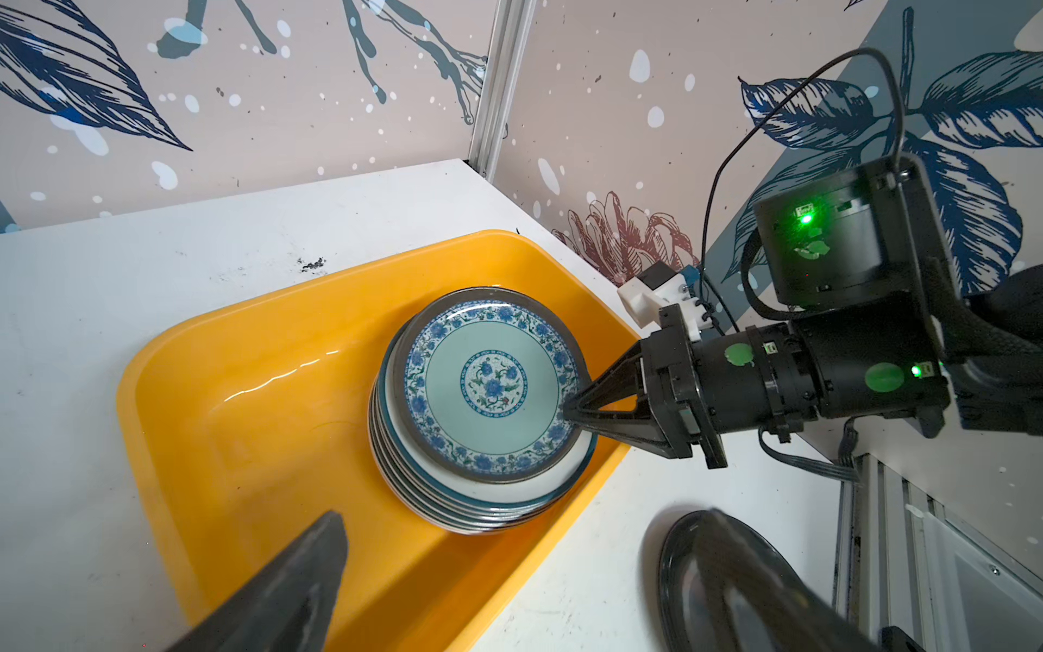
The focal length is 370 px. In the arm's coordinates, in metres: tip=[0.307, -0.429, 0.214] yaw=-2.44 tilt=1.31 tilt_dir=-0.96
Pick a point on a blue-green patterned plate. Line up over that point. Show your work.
Blue-green patterned plate: at (488, 384)
Spot straight below the gripper: below the image
Offset right in the image ≈ 0.018 m
Offset up in the image ≈ 0.151 m
Image right, in the arm's axes = (cos(yaw), sin(yaw)) = (cos(-2.44), sin(-2.44)) = (-0.764, -0.645)
Image up, in the arm's axes = (-sin(yaw), cos(yaw)) = (0.645, -0.764)
Move = offset right × image right + offset up × image up = 0.018 × (-0.764, -0.645) + 0.151 × (0.645, -0.764) = (0.084, -0.127) m
New position = tip + move = (0.307, -0.429) + (0.084, -0.127) = (0.391, -0.556) m
Length of the move = √(0.084² + (-0.127)²) = 0.152 m
Lined up before moving (within 0.02 m)? 0.152 ≥ 0.02, so no
